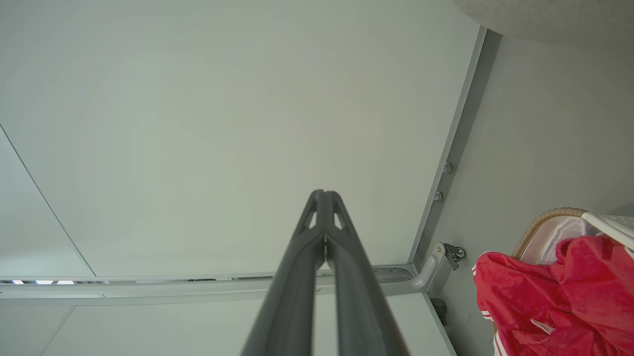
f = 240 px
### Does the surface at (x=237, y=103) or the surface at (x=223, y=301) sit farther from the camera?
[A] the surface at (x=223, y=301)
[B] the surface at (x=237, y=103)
A

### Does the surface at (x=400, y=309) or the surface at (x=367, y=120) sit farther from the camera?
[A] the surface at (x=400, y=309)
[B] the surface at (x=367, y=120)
A

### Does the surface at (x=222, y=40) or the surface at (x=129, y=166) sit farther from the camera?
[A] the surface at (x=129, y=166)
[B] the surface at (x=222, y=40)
A

